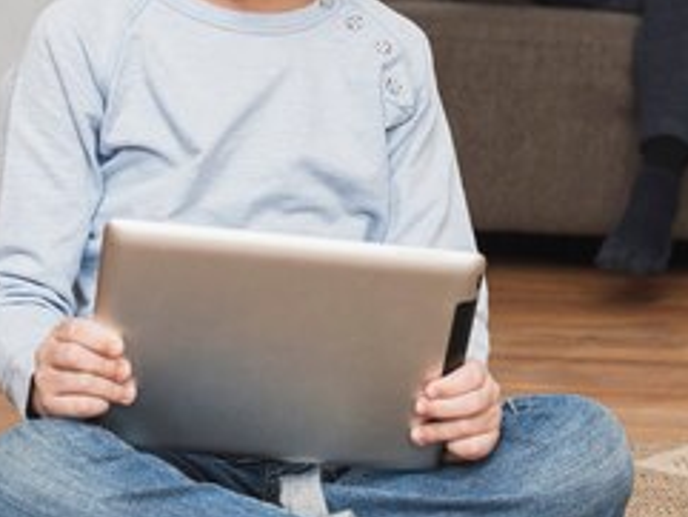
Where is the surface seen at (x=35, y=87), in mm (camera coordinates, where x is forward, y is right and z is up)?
(1318, -181, 101)

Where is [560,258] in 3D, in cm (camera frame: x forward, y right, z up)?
(324, 32, 0)

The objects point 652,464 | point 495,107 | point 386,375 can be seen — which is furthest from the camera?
point 495,107

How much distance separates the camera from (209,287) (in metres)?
1.18

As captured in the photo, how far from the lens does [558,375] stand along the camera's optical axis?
225 centimetres

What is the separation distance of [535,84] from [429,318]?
74.4 inches

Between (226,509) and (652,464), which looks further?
(652,464)

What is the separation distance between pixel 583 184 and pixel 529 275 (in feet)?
0.49

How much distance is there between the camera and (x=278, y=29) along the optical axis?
1355 mm

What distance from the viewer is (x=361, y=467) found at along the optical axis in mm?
1305

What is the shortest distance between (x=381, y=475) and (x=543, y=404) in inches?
4.5

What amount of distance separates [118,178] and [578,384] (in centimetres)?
95

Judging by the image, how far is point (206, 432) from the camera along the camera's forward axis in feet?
4.12

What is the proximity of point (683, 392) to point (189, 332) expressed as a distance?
103cm

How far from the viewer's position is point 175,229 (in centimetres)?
116

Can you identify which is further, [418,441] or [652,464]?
[652,464]

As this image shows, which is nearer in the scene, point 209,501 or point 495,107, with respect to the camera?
point 209,501

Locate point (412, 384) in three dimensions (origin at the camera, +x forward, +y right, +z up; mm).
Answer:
(1229, 38, -70)

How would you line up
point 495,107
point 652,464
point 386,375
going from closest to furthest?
point 386,375, point 652,464, point 495,107

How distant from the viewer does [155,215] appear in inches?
51.9

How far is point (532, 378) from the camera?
2.23 meters

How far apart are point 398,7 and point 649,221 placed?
0.73 meters

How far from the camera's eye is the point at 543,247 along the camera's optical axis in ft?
11.0
